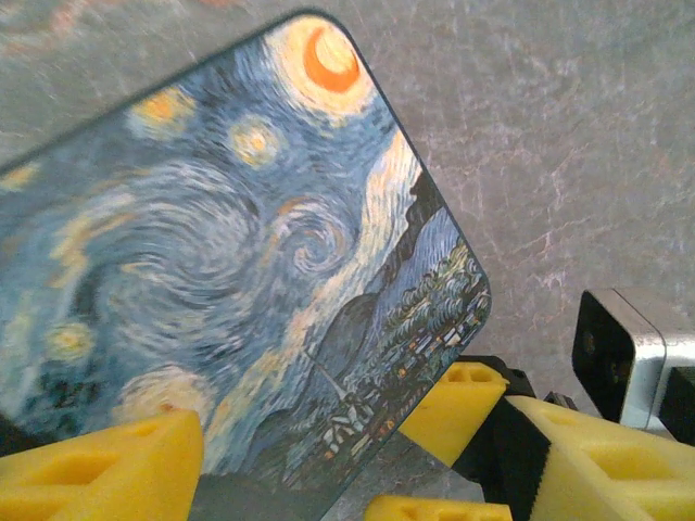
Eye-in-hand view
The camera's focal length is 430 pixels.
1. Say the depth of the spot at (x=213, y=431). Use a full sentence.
The z-distance from the camera to the spot at (x=213, y=431) is 116mm.
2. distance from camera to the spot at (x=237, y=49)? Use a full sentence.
The estimated depth of the spot at (x=237, y=49) from the camera is 119mm.
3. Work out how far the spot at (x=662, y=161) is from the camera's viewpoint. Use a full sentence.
The camera is separated from the spot at (x=662, y=161) by 378mm.
